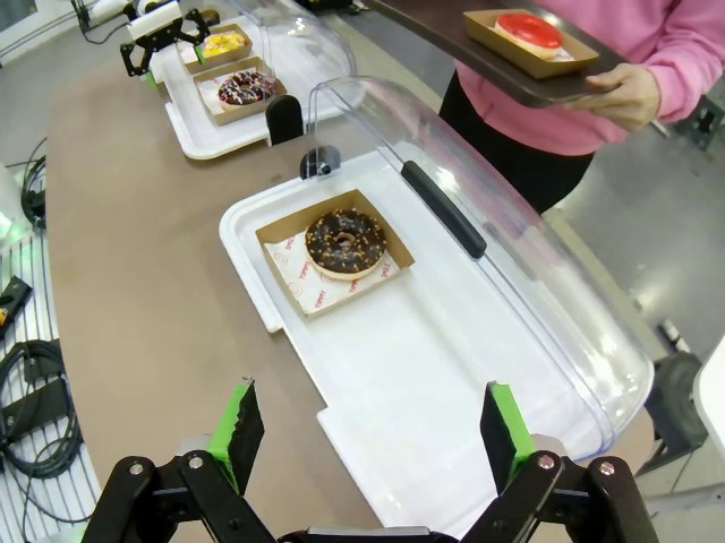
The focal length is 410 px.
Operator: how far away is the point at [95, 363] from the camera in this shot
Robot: 16.1 inches.
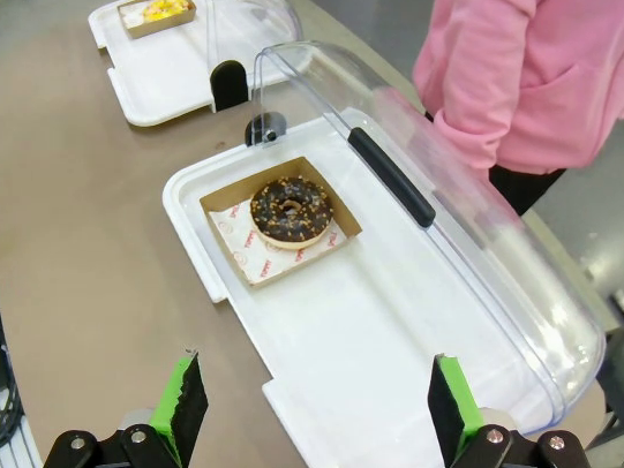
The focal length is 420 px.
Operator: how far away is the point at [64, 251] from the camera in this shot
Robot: 18.1 inches.
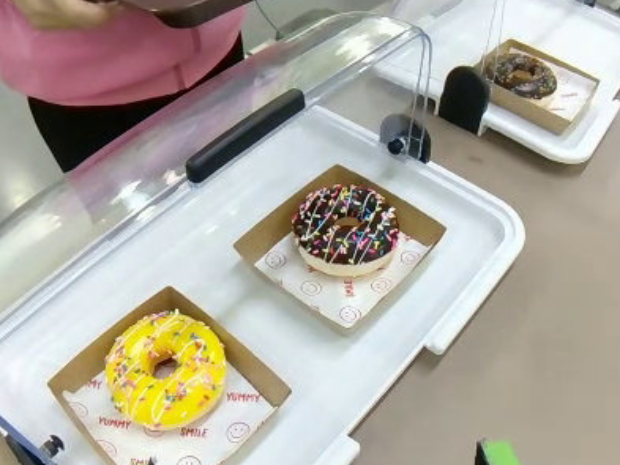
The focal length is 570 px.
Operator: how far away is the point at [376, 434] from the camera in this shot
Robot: 16.2 inches.
